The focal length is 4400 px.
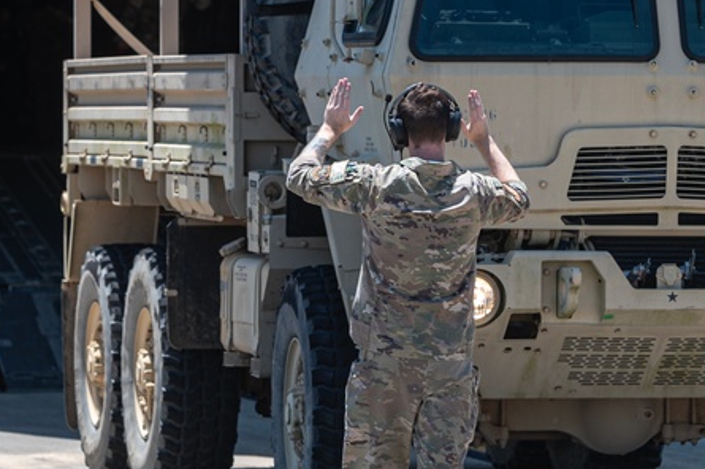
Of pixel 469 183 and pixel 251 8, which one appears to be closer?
pixel 469 183

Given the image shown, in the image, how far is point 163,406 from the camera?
21189mm

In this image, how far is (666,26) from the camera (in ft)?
56.5

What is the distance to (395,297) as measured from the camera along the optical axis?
1437 centimetres

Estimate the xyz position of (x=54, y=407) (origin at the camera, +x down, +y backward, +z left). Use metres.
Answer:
(1.18, -30.10, 2.03)

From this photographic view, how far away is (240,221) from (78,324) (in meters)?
4.29

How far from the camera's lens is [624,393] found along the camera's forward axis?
17.8 meters

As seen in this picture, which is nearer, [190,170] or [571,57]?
[571,57]

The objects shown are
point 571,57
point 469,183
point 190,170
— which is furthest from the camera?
point 190,170

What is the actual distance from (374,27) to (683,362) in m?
1.82

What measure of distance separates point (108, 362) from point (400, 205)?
8.71 meters

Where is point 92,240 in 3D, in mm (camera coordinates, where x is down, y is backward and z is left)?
(31, -24720, 1458)

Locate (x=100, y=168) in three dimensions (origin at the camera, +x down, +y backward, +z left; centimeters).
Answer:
(-37, -2461, 141)

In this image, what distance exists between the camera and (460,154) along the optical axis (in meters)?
16.8

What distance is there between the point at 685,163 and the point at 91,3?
864cm

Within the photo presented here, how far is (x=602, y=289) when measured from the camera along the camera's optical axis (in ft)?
55.2

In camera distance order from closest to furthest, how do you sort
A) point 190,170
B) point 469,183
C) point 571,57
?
point 469,183
point 571,57
point 190,170

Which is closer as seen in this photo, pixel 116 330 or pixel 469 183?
pixel 469 183

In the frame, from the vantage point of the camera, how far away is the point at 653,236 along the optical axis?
17286 mm

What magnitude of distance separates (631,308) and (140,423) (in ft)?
18.9

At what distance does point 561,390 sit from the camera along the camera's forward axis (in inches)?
693

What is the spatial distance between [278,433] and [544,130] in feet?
7.59

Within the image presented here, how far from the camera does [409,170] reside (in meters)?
14.3
